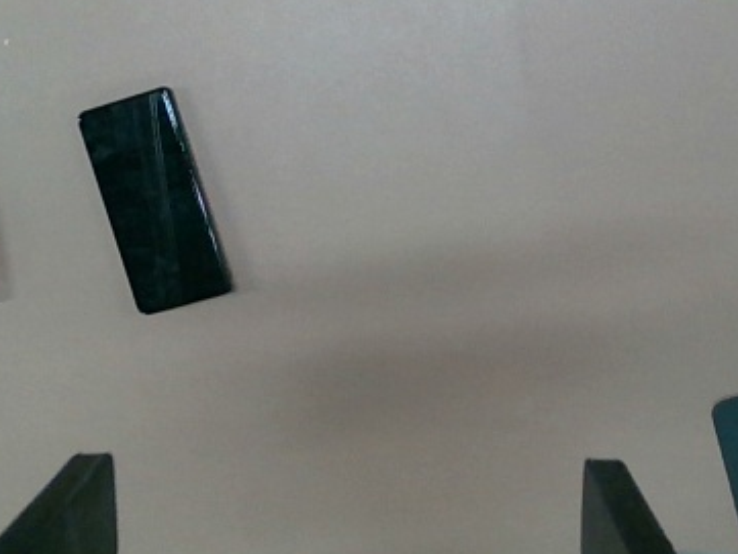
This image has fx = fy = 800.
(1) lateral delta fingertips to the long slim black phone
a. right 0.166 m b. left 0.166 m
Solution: b
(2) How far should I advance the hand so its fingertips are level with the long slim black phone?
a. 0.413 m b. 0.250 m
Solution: a
